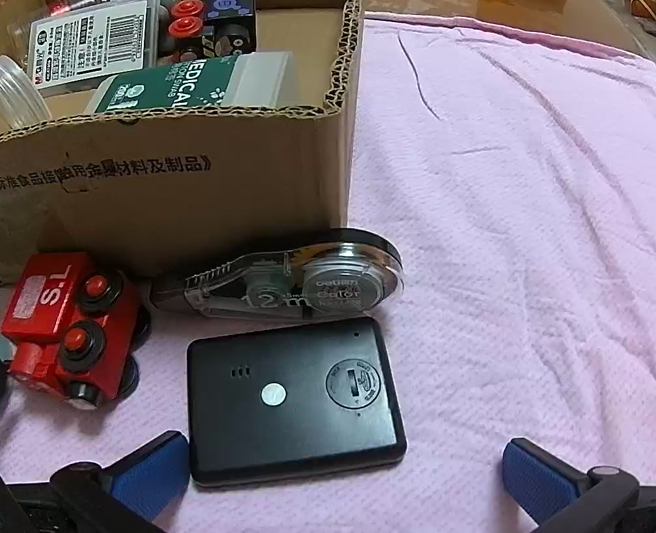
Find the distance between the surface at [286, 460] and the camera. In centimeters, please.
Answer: Roughly 13.5 centimeters from the viewpoint.
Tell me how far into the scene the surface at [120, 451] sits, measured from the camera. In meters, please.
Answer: The depth is 0.144 meters.
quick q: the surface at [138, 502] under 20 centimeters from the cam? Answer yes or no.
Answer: yes
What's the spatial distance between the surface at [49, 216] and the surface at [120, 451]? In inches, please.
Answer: About 3.4 inches, straight-line.
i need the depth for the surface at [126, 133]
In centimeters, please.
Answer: It's about 12.3 centimeters away.
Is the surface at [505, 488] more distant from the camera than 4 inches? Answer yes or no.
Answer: yes
